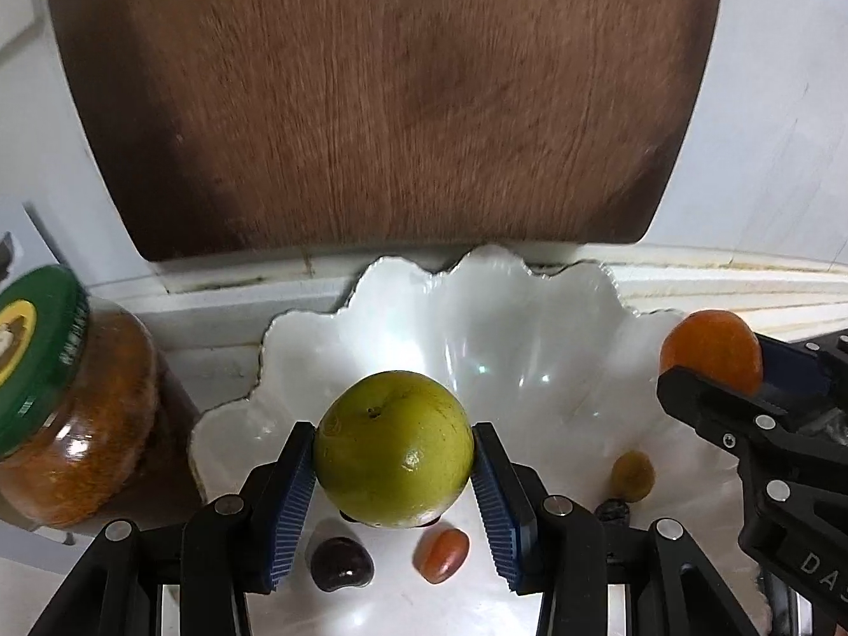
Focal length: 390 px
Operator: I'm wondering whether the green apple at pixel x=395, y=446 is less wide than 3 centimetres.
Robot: no
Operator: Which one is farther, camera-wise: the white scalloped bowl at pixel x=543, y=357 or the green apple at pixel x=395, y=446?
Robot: the white scalloped bowl
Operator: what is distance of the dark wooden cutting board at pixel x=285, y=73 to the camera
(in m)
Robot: 0.112 metres
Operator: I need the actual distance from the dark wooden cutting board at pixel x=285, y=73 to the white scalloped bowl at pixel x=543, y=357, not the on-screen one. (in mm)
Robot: 200 millimetres
